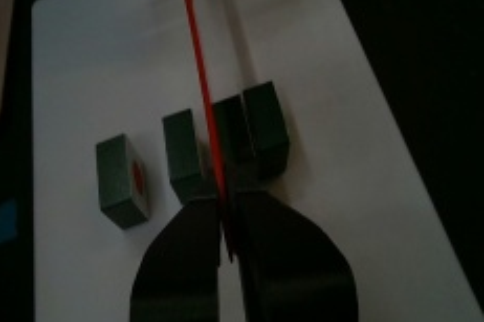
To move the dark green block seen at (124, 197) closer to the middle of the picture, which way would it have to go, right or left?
Right.

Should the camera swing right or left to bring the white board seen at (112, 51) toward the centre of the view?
Left.

